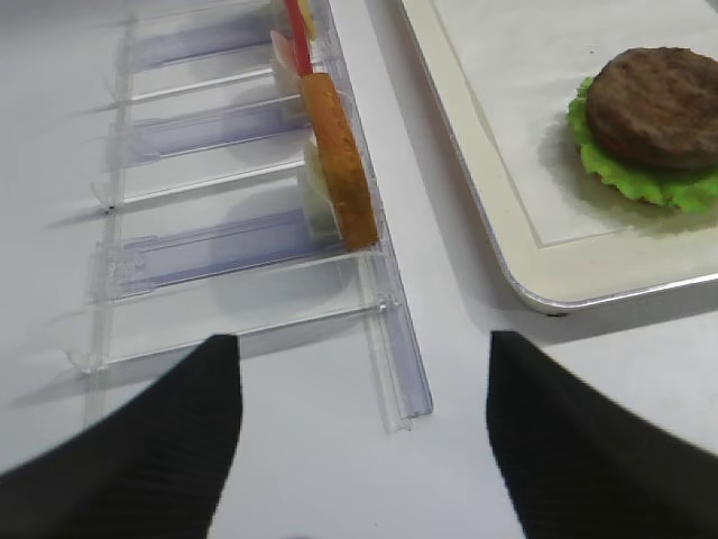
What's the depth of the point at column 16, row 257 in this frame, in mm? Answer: ~392 mm
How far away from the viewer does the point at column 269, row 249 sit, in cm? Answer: ~37.1 cm
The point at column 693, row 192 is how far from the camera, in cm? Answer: ~33.5 cm
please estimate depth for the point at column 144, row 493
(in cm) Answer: ~6.8 cm
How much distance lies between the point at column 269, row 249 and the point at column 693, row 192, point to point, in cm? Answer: ~26.8 cm
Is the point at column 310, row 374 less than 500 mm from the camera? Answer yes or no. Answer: yes
